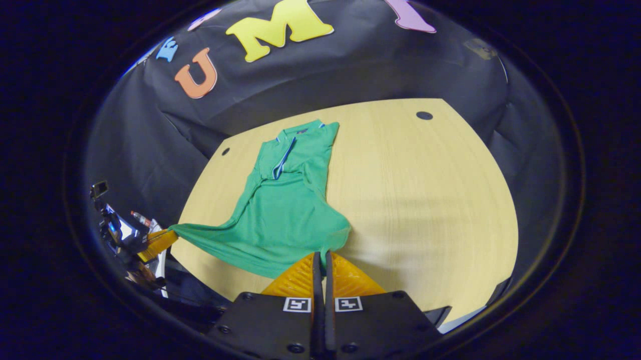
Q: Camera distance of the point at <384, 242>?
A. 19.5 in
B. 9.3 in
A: B
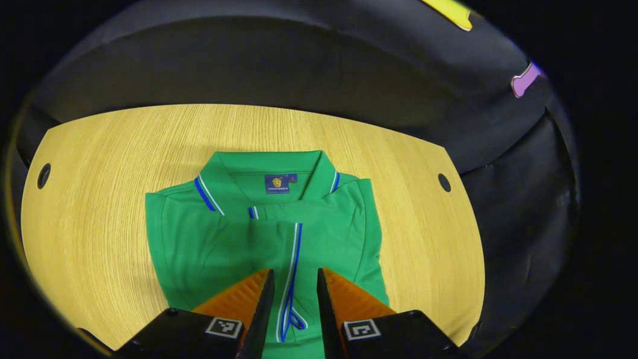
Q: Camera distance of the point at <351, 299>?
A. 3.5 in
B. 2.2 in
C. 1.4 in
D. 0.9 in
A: A
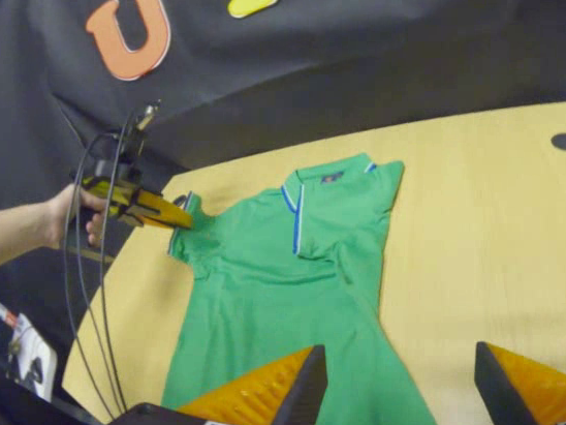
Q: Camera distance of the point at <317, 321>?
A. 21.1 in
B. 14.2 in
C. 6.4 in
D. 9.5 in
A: B
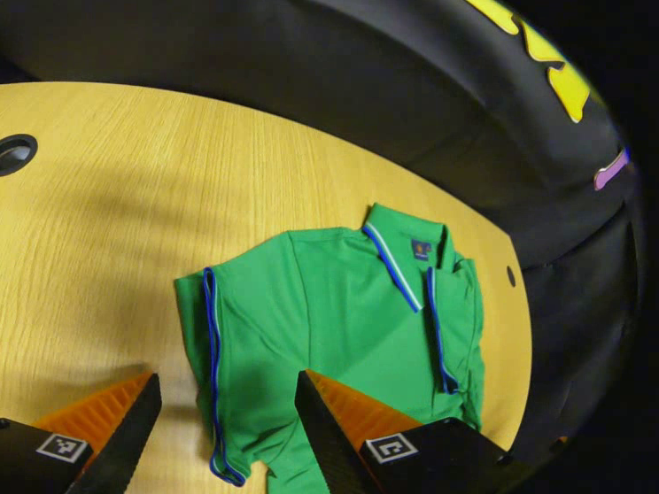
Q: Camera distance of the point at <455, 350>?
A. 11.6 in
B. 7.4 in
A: A
